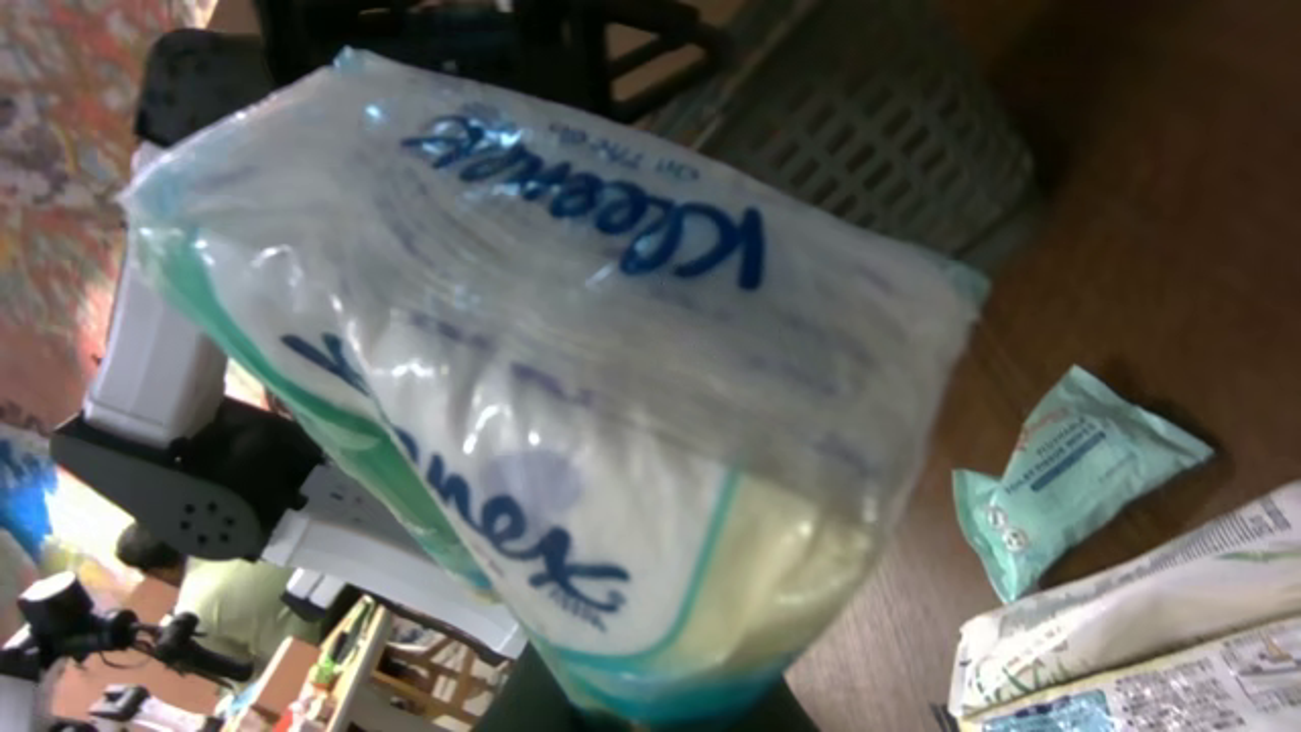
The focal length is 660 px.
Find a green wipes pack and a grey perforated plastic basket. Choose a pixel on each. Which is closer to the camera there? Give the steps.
Green wipes pack: pixel (1100, 450), depth ≈ 36.8 cm
Grey perforated plastic basket: pixel (850, 112), depth ≈ 49.7 cm
Comparison: 36.8 < 49.7
Closer to the camera: green wipes pack
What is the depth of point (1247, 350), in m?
0.368
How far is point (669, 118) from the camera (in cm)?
48.2
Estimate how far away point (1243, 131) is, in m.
0.457
